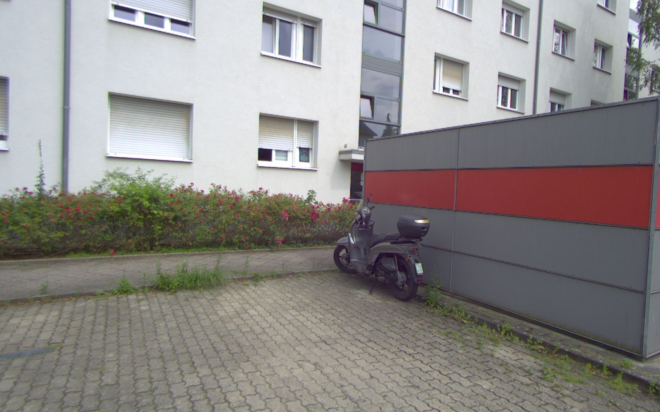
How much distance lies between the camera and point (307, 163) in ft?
36.6

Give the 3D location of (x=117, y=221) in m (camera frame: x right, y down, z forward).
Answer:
(-3.97, 0.28, 7.27)

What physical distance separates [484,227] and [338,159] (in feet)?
22.9

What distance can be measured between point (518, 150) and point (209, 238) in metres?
6.50

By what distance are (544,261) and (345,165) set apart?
25.6 ft

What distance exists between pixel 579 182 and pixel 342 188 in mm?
7950

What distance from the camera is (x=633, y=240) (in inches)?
132

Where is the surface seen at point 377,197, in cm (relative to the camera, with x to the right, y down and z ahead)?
(84, -15, 673)

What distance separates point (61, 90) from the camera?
788 centimetres

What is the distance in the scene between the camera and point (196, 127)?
30.5 feet

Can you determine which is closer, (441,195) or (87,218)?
(441,195)

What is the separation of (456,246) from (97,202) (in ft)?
20.7

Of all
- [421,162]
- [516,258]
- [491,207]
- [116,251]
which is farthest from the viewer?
[116,251]

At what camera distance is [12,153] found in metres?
7.65

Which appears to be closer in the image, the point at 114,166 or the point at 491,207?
the point at 491,207

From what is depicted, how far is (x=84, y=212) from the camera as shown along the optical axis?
22.1ft

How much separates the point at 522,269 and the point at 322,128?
7633 mm

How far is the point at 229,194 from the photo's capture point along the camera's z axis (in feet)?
27.7

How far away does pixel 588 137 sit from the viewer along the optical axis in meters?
3.66

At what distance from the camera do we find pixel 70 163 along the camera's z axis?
8142mm

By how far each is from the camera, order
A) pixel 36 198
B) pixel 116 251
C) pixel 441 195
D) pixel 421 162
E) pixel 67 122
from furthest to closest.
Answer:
1. pixel 67 122
2. pixel 116 251
3. pixel 36 198
4. pixel 421 162
5. pixel 441 195

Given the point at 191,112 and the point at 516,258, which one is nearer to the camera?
the point at 516,258

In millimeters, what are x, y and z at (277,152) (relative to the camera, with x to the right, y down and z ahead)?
(-1471, -1459, 10775)
